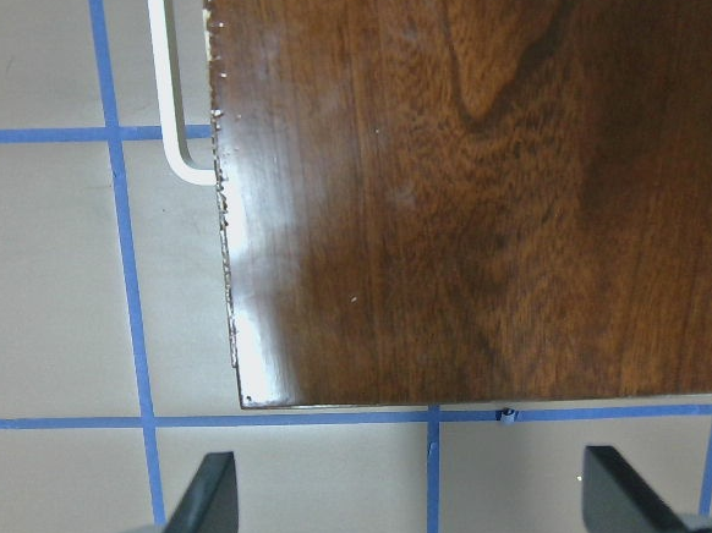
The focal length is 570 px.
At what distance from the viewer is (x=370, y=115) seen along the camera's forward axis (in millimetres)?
211

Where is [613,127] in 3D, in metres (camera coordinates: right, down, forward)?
(0.098, -0.053, 0.213)

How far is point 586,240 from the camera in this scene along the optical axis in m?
0.225

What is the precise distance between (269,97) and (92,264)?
303 mm

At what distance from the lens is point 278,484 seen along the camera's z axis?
500 millimetres

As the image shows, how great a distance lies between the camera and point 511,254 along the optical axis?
8.91 inches

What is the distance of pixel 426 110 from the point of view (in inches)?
8.29

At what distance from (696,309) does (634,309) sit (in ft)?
0.087

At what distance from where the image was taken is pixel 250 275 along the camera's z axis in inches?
8.95

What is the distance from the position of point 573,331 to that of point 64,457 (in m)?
0.452

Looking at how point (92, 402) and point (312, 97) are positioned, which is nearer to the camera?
point (312, 97)

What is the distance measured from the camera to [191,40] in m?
0.405

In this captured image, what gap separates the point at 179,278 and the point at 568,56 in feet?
1.112

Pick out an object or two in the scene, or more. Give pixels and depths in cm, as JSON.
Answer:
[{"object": "white handle", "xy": [168, 83], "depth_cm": 28.8}]

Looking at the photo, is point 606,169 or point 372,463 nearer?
point 606,169

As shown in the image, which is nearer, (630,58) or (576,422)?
(630,58)

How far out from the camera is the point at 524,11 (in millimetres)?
202

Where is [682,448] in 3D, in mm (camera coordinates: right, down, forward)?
(281, 157, 488)
